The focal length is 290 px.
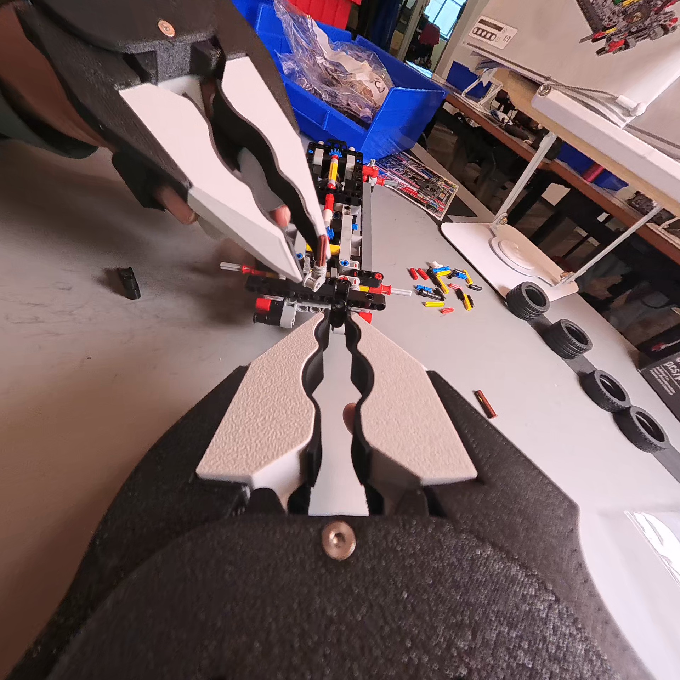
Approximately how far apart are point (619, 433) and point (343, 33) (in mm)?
725

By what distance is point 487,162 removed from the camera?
1.75 m

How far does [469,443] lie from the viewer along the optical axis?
71mm

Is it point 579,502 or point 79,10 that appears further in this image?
point 579,502

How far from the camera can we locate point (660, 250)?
3.522 feet

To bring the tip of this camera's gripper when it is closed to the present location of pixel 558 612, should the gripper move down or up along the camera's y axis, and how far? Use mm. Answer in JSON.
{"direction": "down", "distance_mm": 54}

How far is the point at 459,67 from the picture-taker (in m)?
1.88

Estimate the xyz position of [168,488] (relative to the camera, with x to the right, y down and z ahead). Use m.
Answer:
(-0.036, 0.032, 0.061)

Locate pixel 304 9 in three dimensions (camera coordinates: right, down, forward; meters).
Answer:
(-0.076, -0.716, 0.619)

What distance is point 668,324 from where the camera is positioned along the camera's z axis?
1344 mm

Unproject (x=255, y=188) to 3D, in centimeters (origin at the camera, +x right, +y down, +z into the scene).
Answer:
(-5.2, -9.4, 17.8)

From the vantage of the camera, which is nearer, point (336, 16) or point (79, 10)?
point (79, 10)

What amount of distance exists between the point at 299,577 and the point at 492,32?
1.817 ft

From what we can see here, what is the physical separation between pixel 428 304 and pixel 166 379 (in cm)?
23.1

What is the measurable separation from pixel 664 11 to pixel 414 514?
48.0 cm

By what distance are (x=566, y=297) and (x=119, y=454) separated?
544 millimetres

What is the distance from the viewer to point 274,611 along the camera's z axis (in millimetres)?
42

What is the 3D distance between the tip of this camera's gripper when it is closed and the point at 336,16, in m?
0.88

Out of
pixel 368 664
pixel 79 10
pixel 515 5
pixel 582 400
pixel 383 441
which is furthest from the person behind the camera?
pixel 515 5

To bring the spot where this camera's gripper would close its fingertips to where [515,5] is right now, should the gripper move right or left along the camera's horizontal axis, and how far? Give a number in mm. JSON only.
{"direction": "right", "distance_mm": 207}

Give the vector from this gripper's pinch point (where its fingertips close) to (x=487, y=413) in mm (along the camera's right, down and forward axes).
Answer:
(118, 73, 75)

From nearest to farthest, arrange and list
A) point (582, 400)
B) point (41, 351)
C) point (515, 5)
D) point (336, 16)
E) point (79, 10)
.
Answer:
1. point (79, 10)
2. point (41, 351)
3. point (582, 400)
4. point (515, 5)
5. point (336, 16)

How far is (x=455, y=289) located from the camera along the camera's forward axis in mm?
325

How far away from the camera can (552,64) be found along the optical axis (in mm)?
312

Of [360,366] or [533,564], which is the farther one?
[360,366]

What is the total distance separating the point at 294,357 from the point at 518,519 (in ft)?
0.24

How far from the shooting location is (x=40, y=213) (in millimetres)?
191
